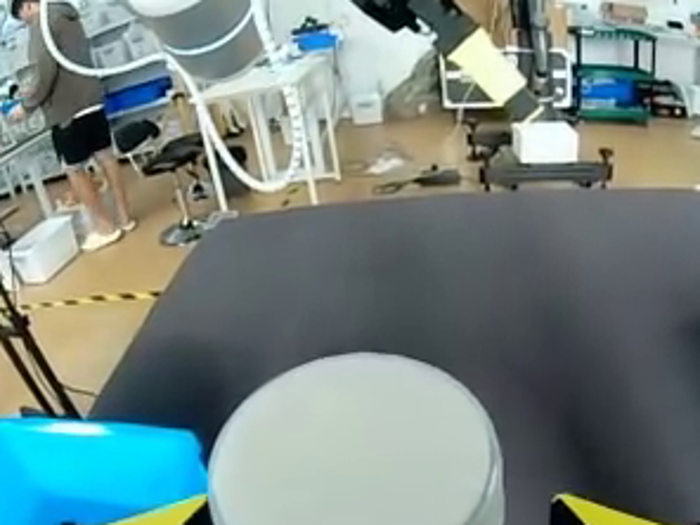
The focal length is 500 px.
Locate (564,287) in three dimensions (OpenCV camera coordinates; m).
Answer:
(0.186, 0.019, 0.410)

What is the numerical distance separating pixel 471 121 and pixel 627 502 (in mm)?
2977

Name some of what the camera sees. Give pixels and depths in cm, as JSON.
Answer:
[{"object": "cap", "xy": [358, 497], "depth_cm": 6.2}]

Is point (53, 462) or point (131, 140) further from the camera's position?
point (131, 140)

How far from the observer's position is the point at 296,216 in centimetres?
60.4

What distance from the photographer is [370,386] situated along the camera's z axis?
0.076 m

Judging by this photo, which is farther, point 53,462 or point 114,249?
point 114,249

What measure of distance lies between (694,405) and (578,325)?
0.381 feet

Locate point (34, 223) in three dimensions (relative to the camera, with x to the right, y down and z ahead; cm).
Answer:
(-229.5, -35.5, 311.1)

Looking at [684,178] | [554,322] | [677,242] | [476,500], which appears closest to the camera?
[476,500]

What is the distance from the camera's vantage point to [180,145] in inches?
97.88

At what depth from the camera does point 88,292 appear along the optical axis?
2186 millimetres

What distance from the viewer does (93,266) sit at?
7.949 ft

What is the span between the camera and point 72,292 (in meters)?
2.224

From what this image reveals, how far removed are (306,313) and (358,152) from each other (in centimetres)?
289.6

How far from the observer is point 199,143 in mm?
2423

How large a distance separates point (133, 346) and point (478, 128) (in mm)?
2711

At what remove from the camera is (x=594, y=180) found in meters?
2.251
